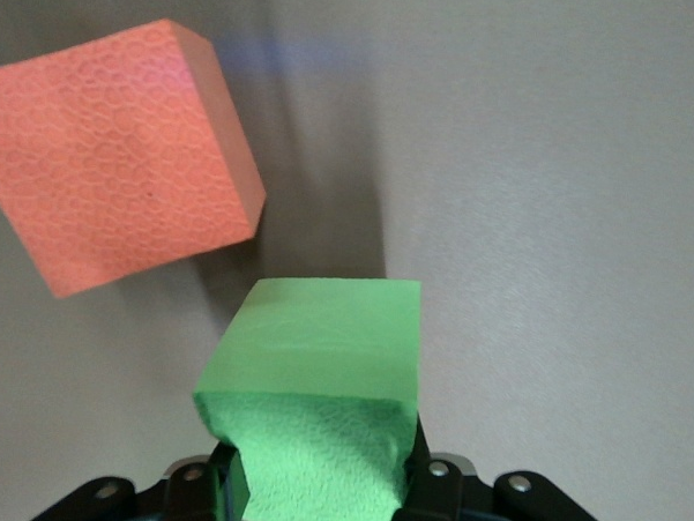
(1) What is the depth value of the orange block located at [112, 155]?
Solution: Around 11.9 centimetres.
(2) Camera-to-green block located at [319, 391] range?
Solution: Around 10.9 centimetres.
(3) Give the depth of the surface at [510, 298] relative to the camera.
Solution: Around 20.1 centimetres.
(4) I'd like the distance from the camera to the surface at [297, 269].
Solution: Around 20.1 centimetres.
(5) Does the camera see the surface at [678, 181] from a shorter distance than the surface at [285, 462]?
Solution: No.
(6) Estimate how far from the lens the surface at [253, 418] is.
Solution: Around 11.5 centimetres.
